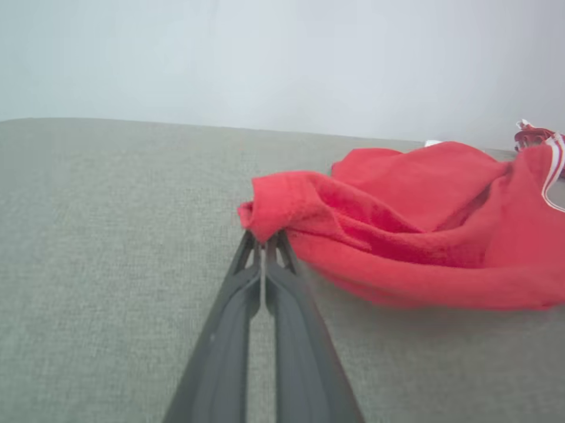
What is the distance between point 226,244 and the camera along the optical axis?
0.699 ft

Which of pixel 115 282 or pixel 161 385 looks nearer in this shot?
pixel 161 385

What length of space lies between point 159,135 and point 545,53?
0.791m

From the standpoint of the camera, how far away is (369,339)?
0.587ft

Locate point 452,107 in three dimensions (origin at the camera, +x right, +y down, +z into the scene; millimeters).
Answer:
(370, -227, 655)

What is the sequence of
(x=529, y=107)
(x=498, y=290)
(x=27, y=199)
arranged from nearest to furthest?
(x=498, y=290), (x=27, y=199), (x=529, y=107)

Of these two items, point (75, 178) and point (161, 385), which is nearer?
point (161, 385)

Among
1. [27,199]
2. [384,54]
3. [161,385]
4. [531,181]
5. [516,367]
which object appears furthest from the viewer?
[384,54]

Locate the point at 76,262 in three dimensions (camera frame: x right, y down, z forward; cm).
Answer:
(-13.9, 3.4, 17.9)

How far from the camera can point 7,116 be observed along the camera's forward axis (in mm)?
481

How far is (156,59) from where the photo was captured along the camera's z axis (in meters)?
0.488

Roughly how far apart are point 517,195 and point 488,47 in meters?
0.465

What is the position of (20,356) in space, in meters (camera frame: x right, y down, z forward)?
(-0.138, 0.077, 0.132)

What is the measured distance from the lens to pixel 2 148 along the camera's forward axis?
278mm

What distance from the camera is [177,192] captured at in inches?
9.90

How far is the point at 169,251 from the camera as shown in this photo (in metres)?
0.199

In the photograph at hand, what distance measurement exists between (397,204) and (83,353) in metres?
0.232

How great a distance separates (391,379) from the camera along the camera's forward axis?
16.4 centimetres

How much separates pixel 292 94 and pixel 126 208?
437 mm

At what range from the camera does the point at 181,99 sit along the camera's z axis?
53.2 centimetres

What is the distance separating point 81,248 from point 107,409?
10.9 centimetres

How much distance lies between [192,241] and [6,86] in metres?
0.543
